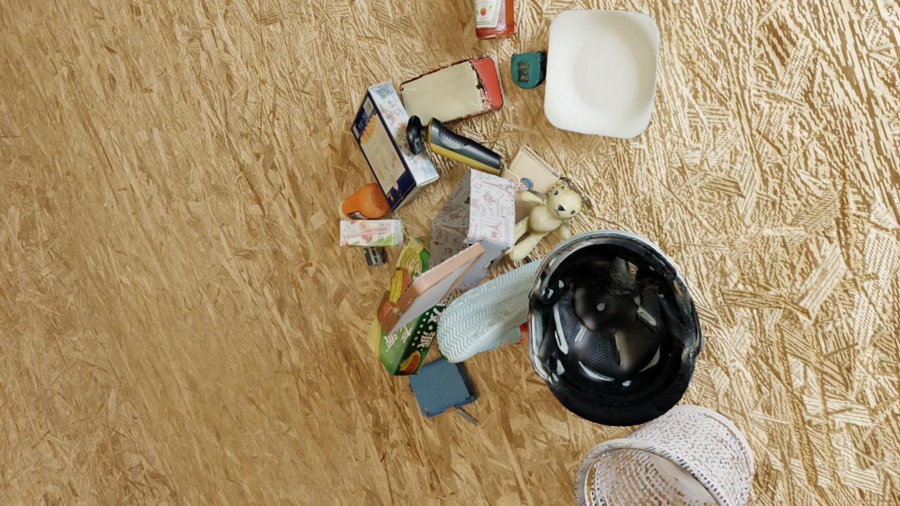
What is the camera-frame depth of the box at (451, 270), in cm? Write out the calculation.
Edge pixels: (505, 179), (389, 334)
Real size parallel to the image plane ≈ 30.0 cm
Size in pixels = √((505 − 389)² + (334 − 179)²) = 194 px
Focal length ≈ 650 px
Depth = focal length × real size ÷ size in pixels = 650 × 30.0 ÷ 194 = 100.5 cm
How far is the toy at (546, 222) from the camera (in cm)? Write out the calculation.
Edge pixels: (514, 239), (588, 204)
Real size parallel to the image plane ≈ 12.5 cm
Size in pixels = √((588 − 514)² + (239 − 204)²) = 82 px
Depth = focal length × real size ÷ size in pixels = 650 × 12.5 ÷ 82 = 99.1 cm
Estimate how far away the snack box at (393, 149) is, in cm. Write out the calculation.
Edge pixels: (365, 93), (416, 195)
Real size parallel to the image plane ≈ 19.9 cm
Size in pixels = √((416 − 365)² + (195 − 93)²) = 114 px
Depth = focal length × real size ÷ size in pixels = 650 × 19.9 ÷ 114 = 113.5 cm
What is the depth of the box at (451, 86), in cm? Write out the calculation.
Edge pixels: (403, 104), (500, 80)
Real size parallel to the image plane ≈ 15.9 cm
Size in pixels = √((500 − 403)² + (104 − 80)²) = 100 px
Depth = focal length × real size ÷ size in pixels = 650 × 15.9 ÷ 100 = 103.3 cm
